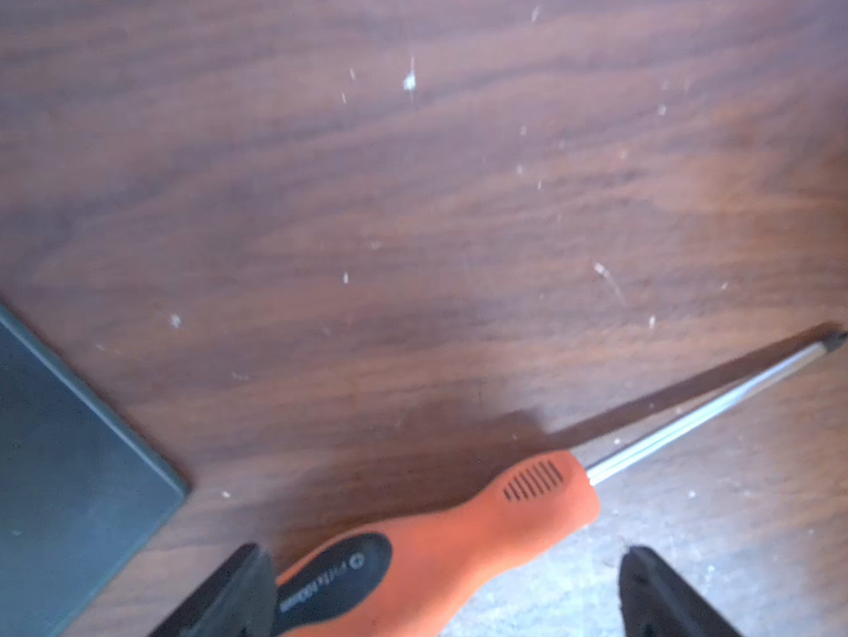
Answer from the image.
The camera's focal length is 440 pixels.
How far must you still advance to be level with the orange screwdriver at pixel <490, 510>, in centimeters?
1.8 centimeters

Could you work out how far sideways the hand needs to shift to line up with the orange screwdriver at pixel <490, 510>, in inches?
right by 0.5 inches

